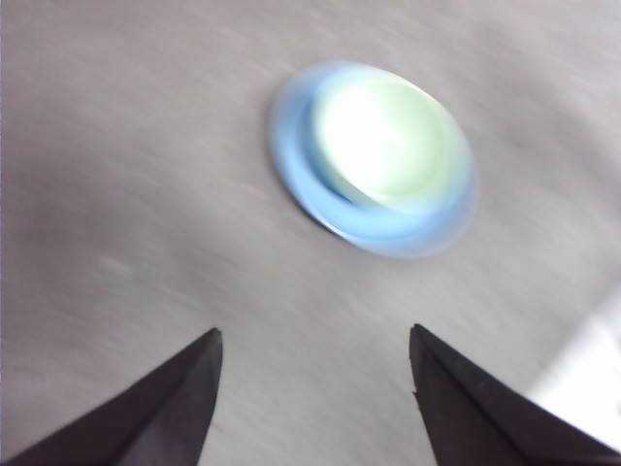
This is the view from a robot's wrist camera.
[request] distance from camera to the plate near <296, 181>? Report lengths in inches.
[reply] I'd estimate 15.3 inches.
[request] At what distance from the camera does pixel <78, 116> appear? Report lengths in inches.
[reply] 14.0 inches.
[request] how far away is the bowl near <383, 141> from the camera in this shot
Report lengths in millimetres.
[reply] Maybe 453 millimetres.
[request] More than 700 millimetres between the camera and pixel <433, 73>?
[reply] no
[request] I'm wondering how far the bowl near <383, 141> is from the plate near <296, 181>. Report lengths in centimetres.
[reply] Just about 11.9 centimetres.
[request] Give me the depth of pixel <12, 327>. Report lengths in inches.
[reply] It's 11.4 inches away.
